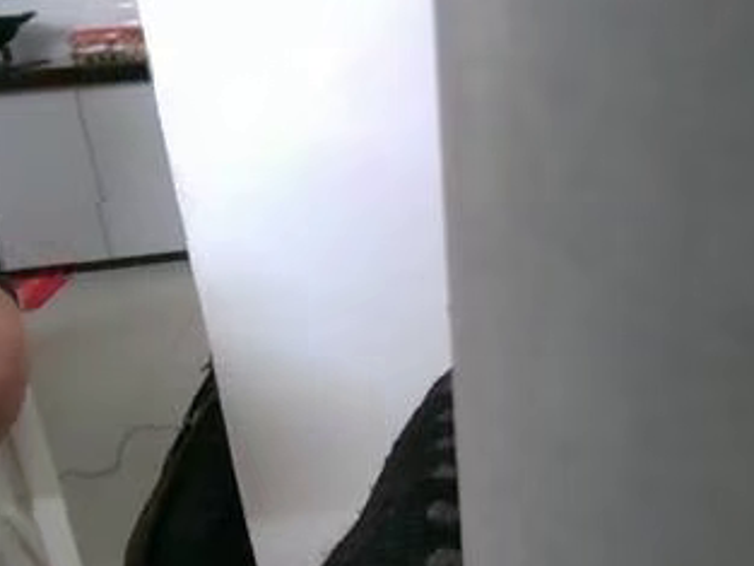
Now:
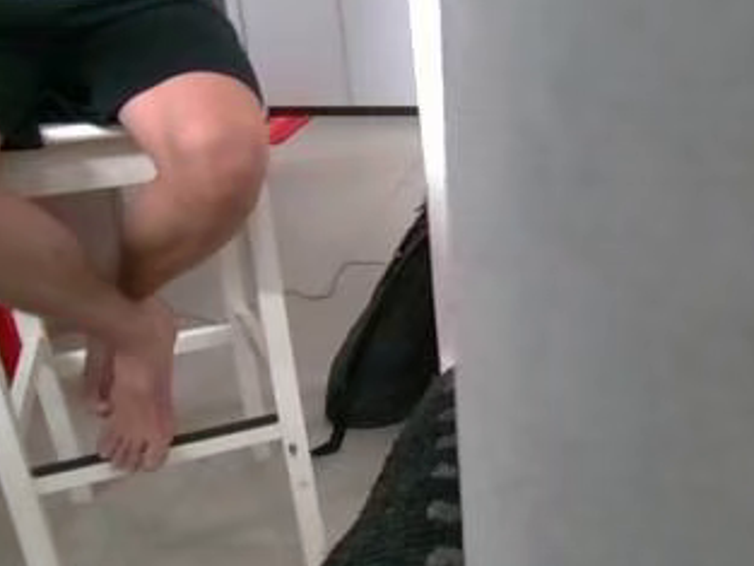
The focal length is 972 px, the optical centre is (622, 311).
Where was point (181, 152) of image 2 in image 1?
out of view
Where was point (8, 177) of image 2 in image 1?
out of view
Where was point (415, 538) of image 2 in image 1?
on the gripper
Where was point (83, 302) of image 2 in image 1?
out of view
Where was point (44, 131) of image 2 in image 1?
out of view
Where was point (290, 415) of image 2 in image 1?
out of view
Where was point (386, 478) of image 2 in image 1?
on the gripper
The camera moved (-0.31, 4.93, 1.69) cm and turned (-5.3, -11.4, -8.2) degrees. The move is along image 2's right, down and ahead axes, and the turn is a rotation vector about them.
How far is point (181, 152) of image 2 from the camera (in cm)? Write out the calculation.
Same point in image 1: out of view, so can't triangulate
Depth ~ 104.9 cm
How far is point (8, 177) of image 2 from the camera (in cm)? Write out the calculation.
Same point in image 1: out of view, so can't triangulate
Depth ~ 101.8 cm
